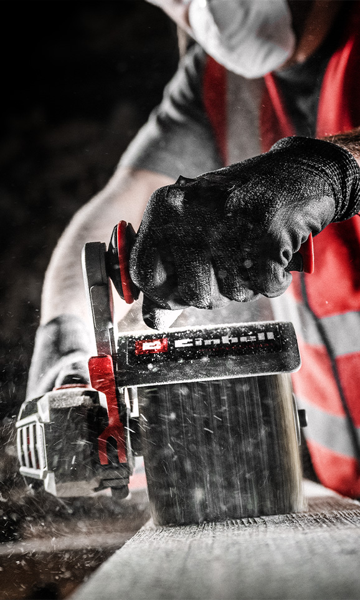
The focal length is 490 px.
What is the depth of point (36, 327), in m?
0.415
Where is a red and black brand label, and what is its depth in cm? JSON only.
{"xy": [204, 344], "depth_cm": 34.9}
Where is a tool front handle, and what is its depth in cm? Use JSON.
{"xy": [127, 243], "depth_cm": 37.9}
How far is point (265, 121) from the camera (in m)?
0.416
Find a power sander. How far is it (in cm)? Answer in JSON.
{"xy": [173, 408], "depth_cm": 34.5}
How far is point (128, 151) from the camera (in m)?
0.438
